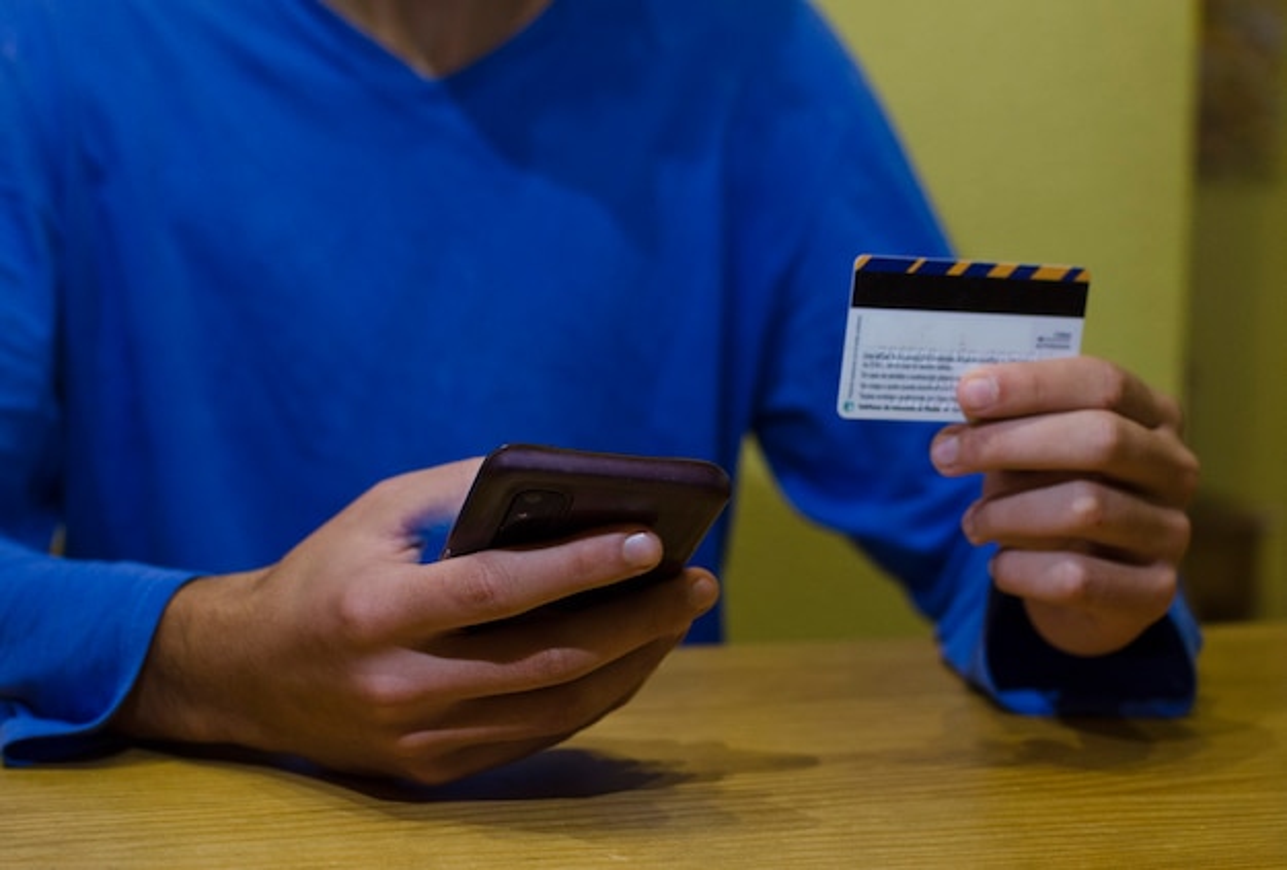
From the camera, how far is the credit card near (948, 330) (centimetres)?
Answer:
84.6
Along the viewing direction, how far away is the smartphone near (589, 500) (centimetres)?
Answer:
74.3
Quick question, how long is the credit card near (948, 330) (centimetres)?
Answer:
9.0
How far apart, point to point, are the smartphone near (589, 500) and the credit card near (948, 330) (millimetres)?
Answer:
171
